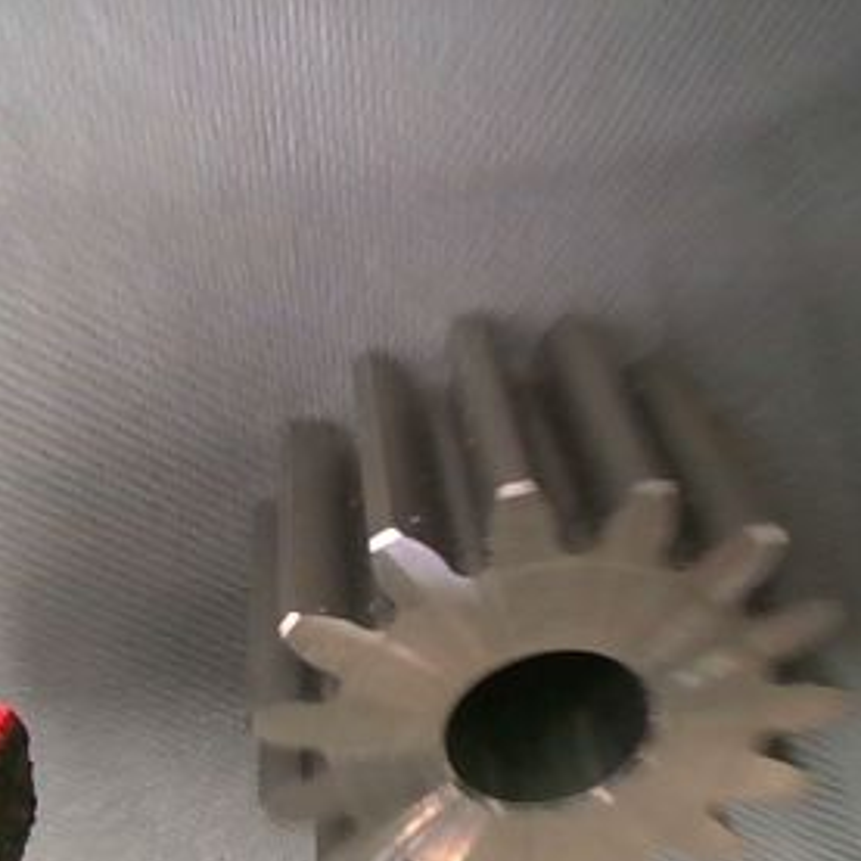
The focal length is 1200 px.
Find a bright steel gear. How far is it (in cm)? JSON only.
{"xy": [529, 716], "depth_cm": 9.4}
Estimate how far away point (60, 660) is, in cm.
10.9
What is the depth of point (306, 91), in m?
0.086
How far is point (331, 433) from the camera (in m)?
0.098
